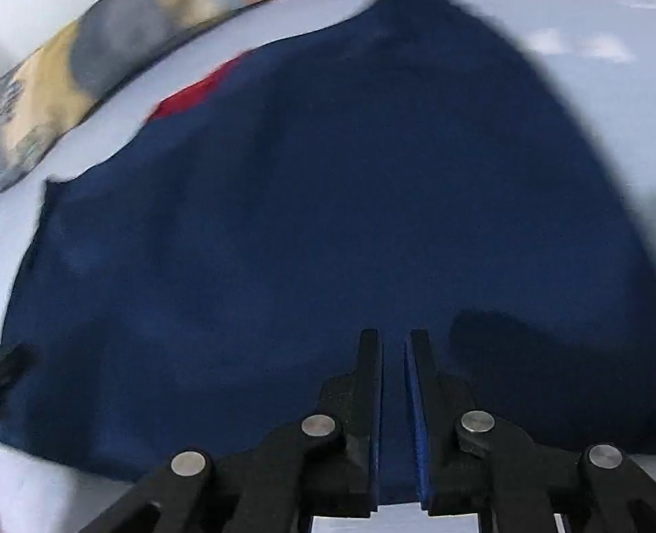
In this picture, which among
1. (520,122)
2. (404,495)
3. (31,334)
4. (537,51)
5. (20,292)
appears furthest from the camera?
(20,292)

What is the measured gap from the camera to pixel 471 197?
0.179 metres

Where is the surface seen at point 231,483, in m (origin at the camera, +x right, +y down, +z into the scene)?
(-0.019, 0.041, 0.071)

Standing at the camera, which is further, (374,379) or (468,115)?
(468,115)

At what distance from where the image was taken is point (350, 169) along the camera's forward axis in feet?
0.707

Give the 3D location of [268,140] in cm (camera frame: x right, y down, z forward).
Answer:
(-3.7, -7.6, 24.9)

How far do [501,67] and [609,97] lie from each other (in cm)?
6.5

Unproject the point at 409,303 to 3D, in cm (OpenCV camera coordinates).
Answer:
(3.4, 1.5, 17.4)

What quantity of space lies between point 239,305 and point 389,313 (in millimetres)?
78

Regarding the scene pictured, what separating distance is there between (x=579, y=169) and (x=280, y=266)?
148 mm

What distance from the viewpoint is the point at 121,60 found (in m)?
0.497

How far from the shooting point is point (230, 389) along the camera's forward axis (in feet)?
0.639

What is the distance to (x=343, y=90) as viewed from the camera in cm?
24.4

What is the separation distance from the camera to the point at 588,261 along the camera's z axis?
14.3 cm

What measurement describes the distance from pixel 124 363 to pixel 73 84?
52.1cm

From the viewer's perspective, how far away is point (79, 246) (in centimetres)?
33.3

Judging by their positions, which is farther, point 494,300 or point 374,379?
point 494,300

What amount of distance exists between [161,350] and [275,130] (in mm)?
147

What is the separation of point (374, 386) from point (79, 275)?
30.8 centimetres

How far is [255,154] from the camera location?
0.817 ft

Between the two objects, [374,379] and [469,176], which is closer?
[374,379]

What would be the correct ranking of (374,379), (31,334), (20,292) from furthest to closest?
(20,292) → (31,334) → (374,379)

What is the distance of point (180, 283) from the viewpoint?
0.776ft
